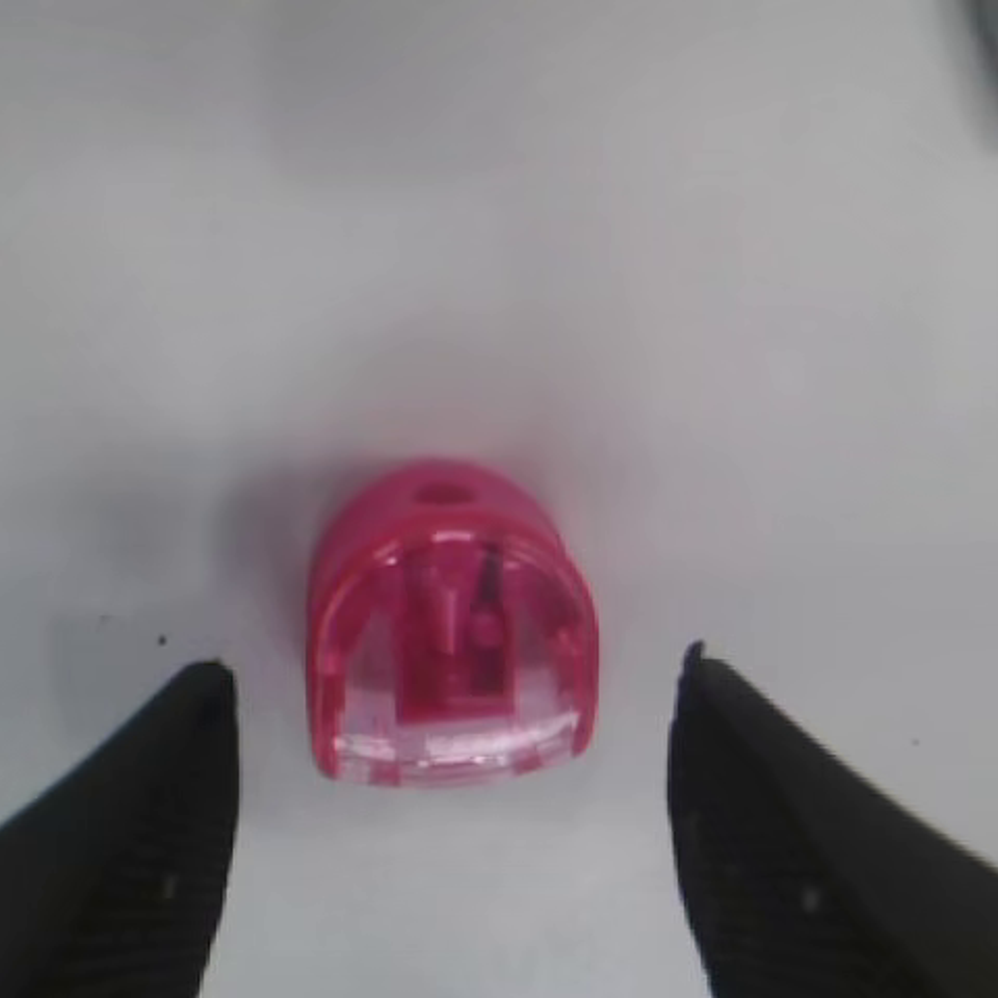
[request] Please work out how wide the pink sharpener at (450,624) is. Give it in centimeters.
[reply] I'd put it at 3.5 centimeters.
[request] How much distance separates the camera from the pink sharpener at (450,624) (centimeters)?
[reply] Roughly 12.0 centimeters.
